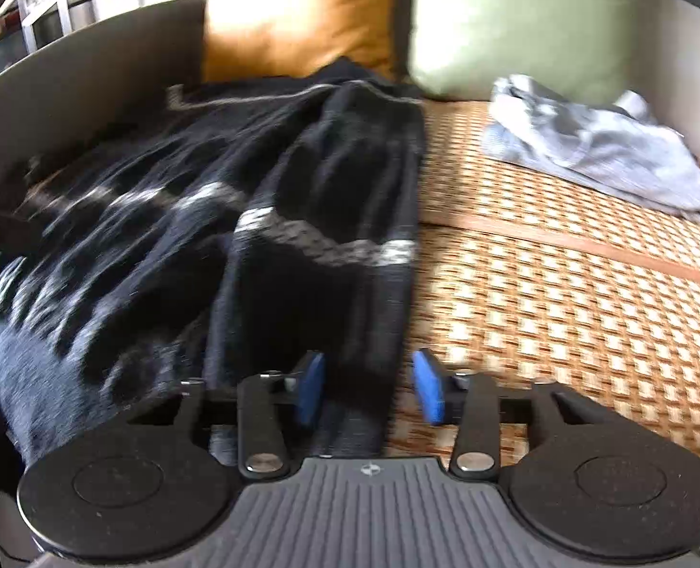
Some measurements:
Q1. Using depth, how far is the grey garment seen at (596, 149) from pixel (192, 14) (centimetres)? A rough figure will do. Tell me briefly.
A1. Just about 90 centimetres.

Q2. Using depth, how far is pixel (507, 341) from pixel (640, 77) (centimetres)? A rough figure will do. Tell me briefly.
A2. Just about 55 centimetres.

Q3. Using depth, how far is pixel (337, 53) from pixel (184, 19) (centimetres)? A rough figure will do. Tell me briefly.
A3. Just about 49 centimetres.

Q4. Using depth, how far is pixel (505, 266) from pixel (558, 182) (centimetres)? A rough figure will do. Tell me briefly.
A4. Just about 12 centimetres.

